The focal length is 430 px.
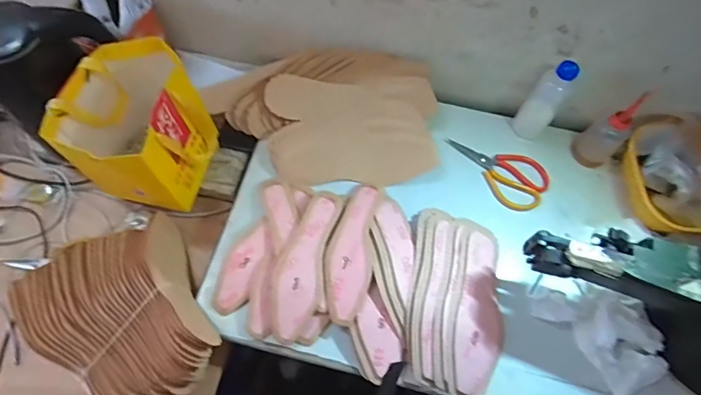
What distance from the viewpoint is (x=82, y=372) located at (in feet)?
2.05

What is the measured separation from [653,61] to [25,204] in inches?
45.09

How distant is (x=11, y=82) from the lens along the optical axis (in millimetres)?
613

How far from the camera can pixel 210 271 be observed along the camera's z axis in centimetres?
71.2

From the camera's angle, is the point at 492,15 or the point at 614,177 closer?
the point at 492,15

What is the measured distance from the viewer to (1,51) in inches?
23.17

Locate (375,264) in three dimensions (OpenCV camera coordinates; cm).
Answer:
(3.9, 10.3, 67.2)

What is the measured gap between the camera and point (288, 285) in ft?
2.17

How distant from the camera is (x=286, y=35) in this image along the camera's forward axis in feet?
2.64

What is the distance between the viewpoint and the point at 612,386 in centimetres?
64.3

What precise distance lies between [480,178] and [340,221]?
0.897 feet

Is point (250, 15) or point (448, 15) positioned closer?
point (448, 15)

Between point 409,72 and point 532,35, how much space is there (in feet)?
0.68

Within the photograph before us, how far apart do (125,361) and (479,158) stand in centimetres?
66.9

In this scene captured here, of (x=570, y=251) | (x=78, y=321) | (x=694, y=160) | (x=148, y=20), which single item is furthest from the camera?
(x=148, y=20)

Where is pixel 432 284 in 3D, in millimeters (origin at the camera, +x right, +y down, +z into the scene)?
(126, 133, 667)

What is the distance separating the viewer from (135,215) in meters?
0.80

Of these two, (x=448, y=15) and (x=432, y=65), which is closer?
(x=448, y=15)

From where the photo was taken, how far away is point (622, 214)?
795mm

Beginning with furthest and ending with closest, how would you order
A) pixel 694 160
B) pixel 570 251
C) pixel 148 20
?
pixel 148 20 → pixel 694 160 → pixel 570 251

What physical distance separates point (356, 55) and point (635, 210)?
56.0 cm

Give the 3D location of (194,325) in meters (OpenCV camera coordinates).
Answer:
(-0.212, 0.174, 0.589)

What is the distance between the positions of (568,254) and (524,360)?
0.685 ft
